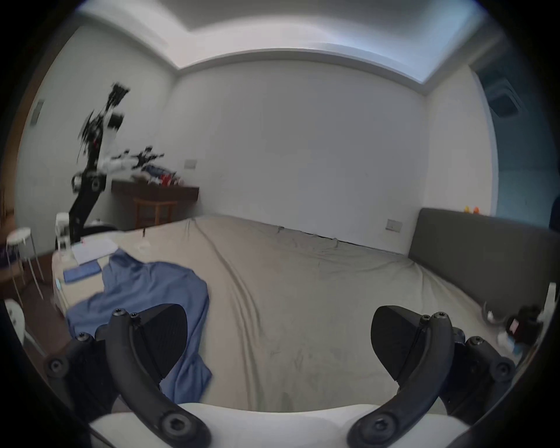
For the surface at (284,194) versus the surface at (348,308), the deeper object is the surface at (284,194).
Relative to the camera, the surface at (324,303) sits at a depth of 19 inches.
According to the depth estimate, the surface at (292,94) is 51 inches from the camera.
